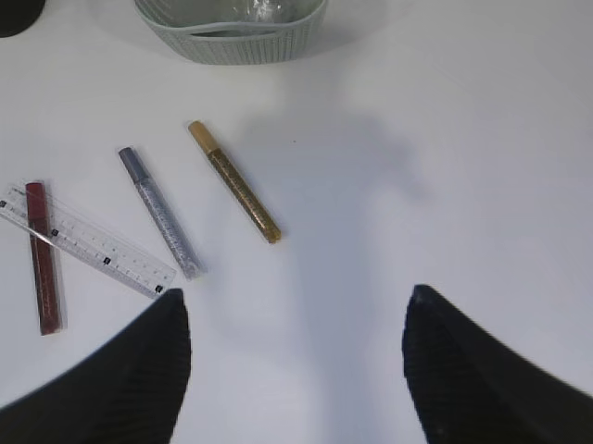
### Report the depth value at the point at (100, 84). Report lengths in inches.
16.5 in

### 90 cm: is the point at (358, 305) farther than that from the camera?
no

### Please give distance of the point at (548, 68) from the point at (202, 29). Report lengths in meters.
0.312 m

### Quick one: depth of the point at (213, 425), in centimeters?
38.3 cm

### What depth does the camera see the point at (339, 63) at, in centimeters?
42.3 cm

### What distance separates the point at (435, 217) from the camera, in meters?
0.405 m

